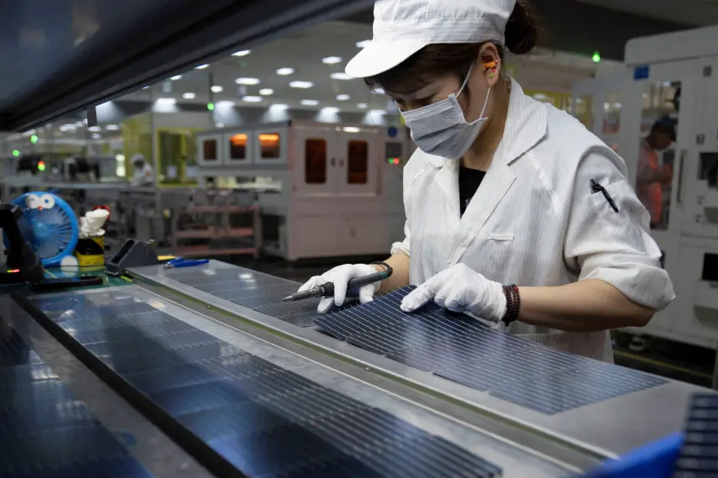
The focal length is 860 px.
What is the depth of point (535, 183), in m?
1.362
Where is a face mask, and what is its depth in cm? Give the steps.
Position in the image: (444, 125)
Endpoints: (411, 137), (484, 113)
Apparent span = sqrt((484 - 411)**2 + (137 - 113)**2) = 77 px
Real span ~ 12.3 cm
Distance from the camera = focal length * real span / apparent span = 860 * 12.3 / 77 = 137.4 cm
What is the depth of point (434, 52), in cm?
130.1
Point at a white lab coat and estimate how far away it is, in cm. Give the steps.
Position in the image: (536, 219)
Endpoints: (406, 172), (669, 280)
Apparent span = sqrt((669 - 406)**2 + (280 - 172)**2) = 284 px
Real span ~ 46.0 cm
Distance from the camera = focal length * real span / apparent span = 860 * 46.0 / 284 = 139.3 cm
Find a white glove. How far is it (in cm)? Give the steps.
Position in the image: (460, 294)
Endpoints: (404, 296), (507, 298)
Apparent span = sqrt((507 - 404)**2 + (298 - 296)**2) = 103 px
Real span ~ 14.9 cm
Distance from the camera = focal length * real span / apparent span = 860 * 14.9 / 103 = 124.4 cm
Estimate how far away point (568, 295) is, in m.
1.299
